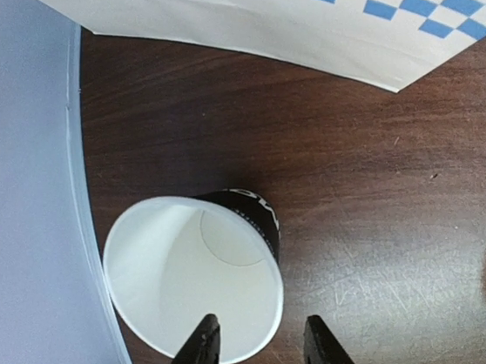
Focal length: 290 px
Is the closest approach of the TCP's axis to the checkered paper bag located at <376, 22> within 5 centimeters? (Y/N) N.
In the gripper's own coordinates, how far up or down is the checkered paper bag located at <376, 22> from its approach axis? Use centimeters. 10 centimeters up.
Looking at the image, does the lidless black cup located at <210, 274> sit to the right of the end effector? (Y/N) N.
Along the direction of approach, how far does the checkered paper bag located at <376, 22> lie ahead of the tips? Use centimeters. Approx. 6 centimeters.
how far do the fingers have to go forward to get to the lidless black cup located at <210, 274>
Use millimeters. Approx. 91 millimeters.
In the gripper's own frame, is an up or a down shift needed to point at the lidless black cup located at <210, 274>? Down.
